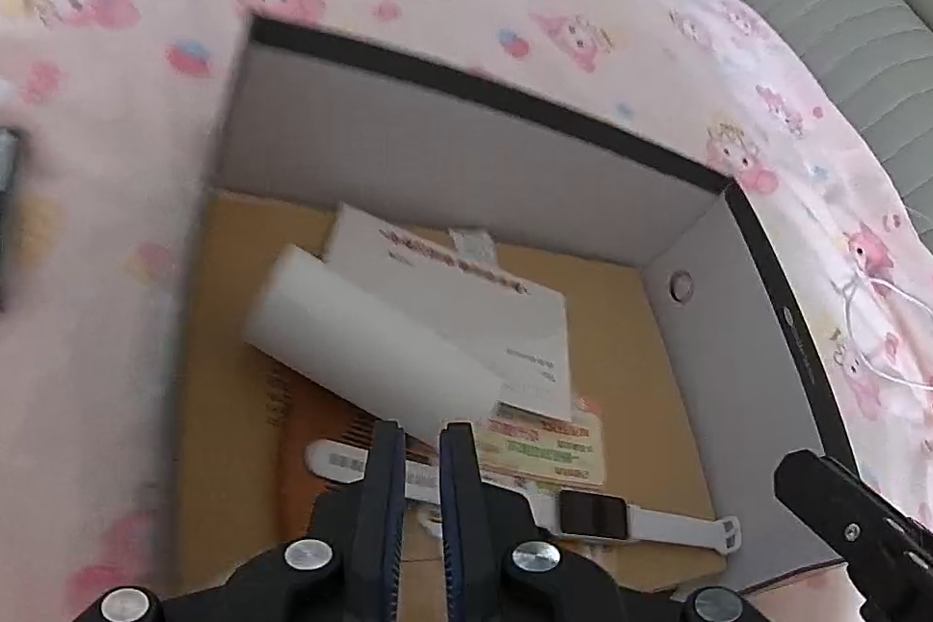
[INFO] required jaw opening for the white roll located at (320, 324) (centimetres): 3.9
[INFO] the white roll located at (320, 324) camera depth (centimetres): 21.5
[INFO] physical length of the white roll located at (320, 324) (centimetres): 9.6
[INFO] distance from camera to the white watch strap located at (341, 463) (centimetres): 22.1
